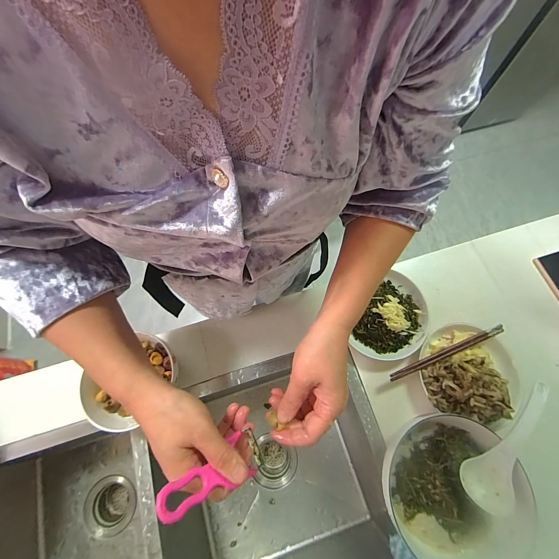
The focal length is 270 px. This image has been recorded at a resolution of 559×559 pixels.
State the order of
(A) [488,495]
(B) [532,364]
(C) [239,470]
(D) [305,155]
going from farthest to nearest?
(B) [532,364] > (A) [488,495] > (C) [239,470] > (D) [305,155]

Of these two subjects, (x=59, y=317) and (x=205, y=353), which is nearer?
(x=59, y=317)

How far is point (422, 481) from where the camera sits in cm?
40.7

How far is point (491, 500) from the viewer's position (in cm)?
38.5

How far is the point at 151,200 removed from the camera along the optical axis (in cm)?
20.2

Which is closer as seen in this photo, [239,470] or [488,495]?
[239,470]

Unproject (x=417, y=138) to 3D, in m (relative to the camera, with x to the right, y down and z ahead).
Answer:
(0.124, -0.126, 0.242)

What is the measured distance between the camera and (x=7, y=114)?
0.161 m

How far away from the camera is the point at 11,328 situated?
127.3 centimetres

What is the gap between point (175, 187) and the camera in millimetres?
203

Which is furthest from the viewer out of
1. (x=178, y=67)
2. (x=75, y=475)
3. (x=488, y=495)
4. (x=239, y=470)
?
(x=75, y=475)

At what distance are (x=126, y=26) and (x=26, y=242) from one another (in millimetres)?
205

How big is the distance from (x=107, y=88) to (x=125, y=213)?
79mm

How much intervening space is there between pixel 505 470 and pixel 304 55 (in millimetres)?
562

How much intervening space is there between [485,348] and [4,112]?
712mm

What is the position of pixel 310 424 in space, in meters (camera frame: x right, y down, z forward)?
(0.031, 0.147, 0.273)

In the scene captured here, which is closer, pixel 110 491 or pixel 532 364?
pixel 532 364

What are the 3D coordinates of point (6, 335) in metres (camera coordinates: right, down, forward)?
(-1.256, 0.258, 1.243)

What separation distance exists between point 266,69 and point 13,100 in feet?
0.483

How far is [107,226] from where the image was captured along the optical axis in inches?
8.86

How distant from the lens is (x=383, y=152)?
253mm

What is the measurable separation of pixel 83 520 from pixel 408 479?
0.661 meters

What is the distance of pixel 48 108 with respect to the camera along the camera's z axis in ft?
0.530
